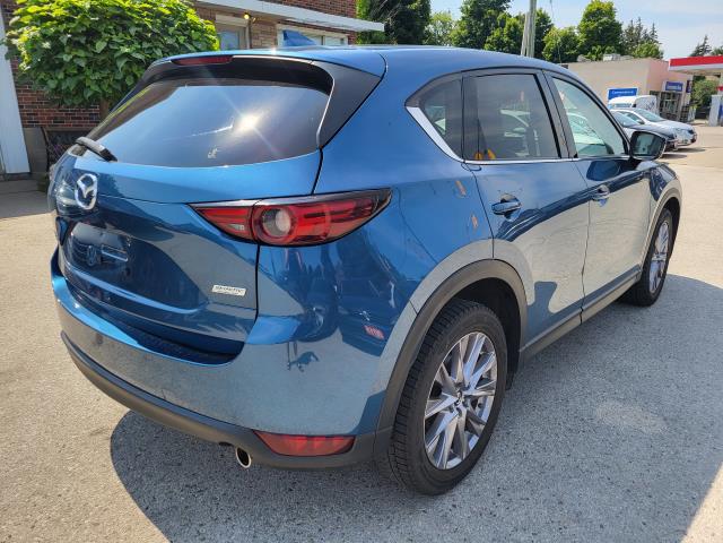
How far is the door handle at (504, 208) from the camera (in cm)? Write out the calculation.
Edge pixels: (494, 213), (518, 199)
Real size ≈ 10.2 cm
Size in pixels = √((518 − 494)² + (213 − 199)²) = 28 px
Focal length ≈ 540 px
Distance = focal length × real size / size in pixels = 540 × 10.2 / 28 = 196.7 cm
